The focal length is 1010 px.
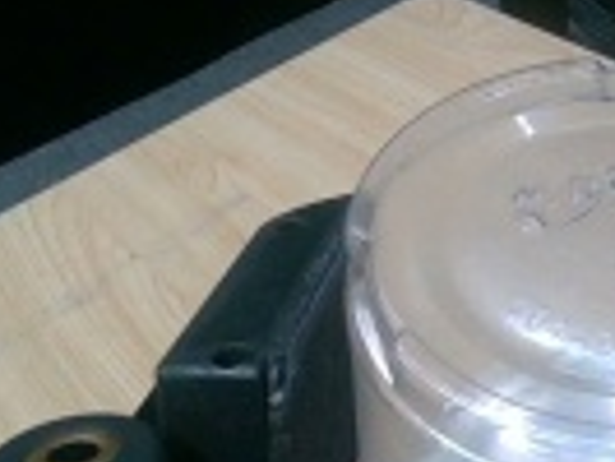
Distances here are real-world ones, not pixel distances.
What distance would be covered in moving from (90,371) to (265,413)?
34.3 cm

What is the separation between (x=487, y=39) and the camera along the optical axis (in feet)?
1.776

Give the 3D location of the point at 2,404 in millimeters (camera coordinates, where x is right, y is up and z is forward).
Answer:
(-109, -64, 402)

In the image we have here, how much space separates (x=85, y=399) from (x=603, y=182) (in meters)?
0.331

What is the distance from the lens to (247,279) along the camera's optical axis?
0.088 m

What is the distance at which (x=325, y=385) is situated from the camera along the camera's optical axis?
0.085 m

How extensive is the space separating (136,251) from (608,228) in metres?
0.385

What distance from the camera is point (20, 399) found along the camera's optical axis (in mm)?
403

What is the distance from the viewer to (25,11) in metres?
1.345

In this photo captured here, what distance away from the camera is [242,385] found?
2.93 inches

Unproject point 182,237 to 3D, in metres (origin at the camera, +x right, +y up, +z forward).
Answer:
(-0.052, -0.003, 0.460)

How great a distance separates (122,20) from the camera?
141.9 cm

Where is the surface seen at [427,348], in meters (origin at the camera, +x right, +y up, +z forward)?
(0.010, -0.009, 0.079)

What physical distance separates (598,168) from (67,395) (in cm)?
33.5

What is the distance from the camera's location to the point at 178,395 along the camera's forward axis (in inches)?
2.98

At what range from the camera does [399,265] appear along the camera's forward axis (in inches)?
3.38
